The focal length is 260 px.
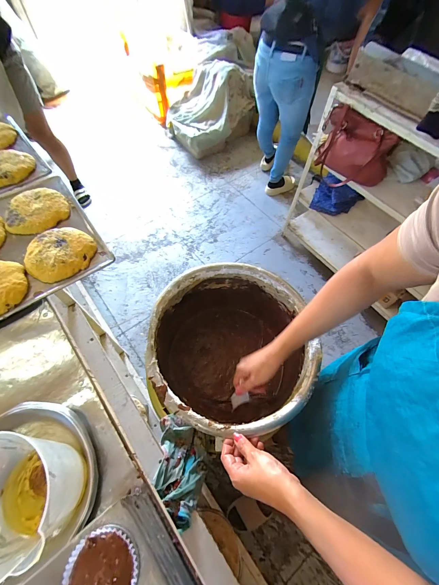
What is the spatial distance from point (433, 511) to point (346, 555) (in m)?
0.17

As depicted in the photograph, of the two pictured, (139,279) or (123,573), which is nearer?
(123,573)

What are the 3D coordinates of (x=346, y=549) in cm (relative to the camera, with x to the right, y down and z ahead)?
(14.1, 28.4, 28.5)

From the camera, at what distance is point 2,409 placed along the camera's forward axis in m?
0.42

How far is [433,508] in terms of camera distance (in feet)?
0.59

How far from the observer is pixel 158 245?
1691 mm

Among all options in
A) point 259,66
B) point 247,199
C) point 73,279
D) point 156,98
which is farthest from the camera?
point 156,98

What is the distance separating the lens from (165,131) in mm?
2258

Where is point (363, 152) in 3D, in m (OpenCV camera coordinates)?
(0.554, -0.538, 0.992)

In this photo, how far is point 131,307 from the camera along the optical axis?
146.1cm

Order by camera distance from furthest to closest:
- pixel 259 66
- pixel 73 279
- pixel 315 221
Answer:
1. pixel 315 221
2. pixel 259 66
3. pixel 73 279

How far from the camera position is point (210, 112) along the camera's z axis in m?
2.20

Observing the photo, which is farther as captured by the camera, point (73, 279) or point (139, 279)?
point (139, 279)

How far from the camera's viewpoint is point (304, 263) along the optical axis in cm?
162.2

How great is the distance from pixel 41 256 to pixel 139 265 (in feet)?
3.60

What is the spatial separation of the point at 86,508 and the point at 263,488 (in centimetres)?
24.0

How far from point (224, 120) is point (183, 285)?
1867mm

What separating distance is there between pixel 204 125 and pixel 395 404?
228.2 centimetres

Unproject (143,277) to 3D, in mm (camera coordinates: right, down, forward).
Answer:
(-458, -94, 1561)

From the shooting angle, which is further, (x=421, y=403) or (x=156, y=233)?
(x=156, y=233)

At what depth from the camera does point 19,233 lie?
1.851ft

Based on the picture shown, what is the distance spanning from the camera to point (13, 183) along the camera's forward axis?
65.3 cm

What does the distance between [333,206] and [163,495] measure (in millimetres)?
1388
